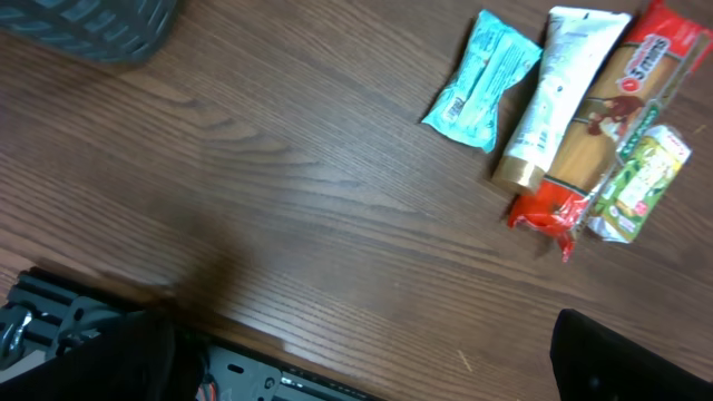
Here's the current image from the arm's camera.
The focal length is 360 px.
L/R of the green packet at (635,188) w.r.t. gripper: Right
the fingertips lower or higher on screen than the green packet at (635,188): Lower
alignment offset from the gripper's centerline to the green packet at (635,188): 12.4 inches to the right, 3.7 inches down
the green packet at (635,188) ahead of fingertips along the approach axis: 11.9 inches
